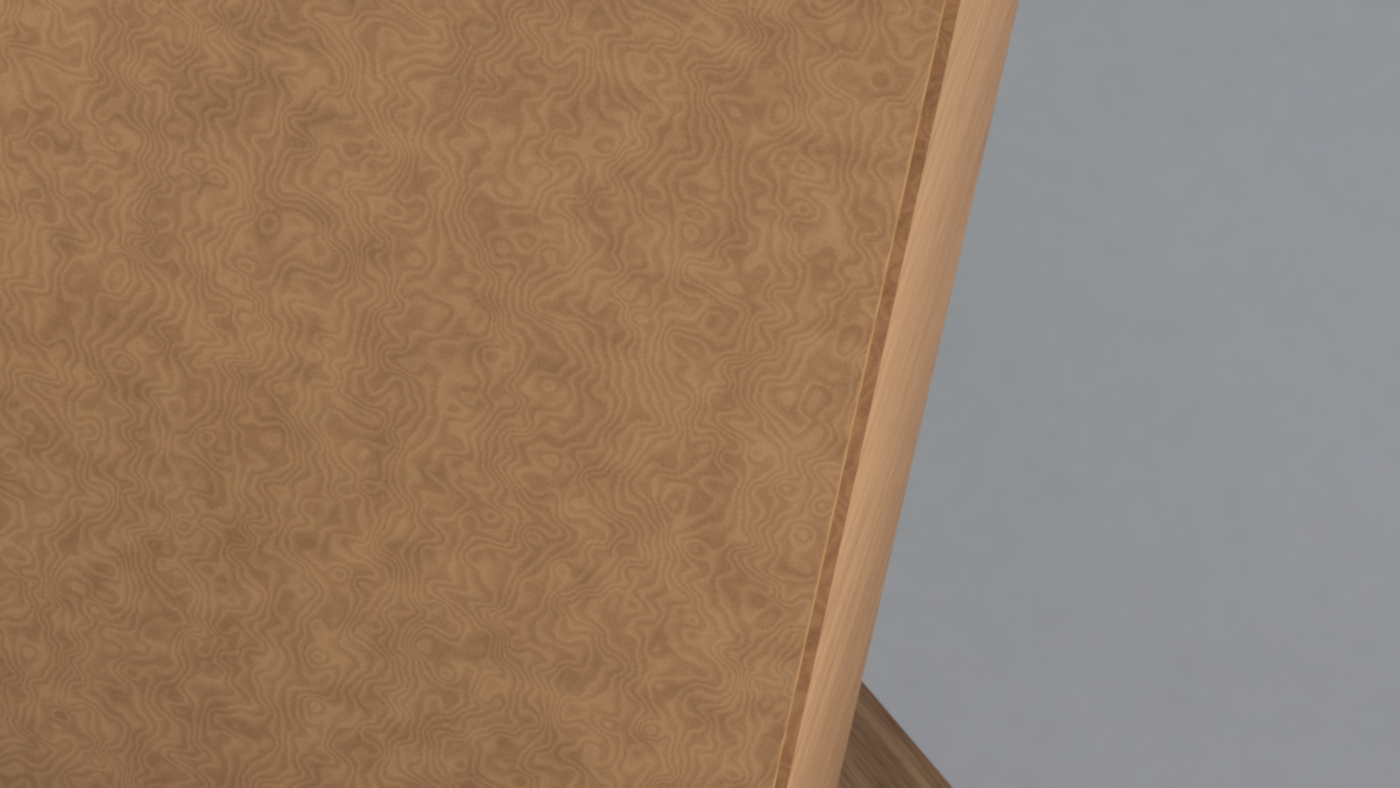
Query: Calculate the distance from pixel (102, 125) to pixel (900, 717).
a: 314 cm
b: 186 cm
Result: b
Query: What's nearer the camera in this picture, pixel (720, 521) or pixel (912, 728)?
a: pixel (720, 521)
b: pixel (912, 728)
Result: a
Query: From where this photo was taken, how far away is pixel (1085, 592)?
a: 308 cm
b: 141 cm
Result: a
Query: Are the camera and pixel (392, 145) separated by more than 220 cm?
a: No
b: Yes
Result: a
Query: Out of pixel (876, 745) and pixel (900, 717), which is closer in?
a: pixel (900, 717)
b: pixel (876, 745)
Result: b
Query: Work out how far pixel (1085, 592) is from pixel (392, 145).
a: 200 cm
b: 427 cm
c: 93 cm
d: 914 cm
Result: a
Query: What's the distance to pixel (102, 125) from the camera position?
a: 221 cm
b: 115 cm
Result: b
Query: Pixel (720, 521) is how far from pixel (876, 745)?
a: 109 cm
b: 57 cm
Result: b
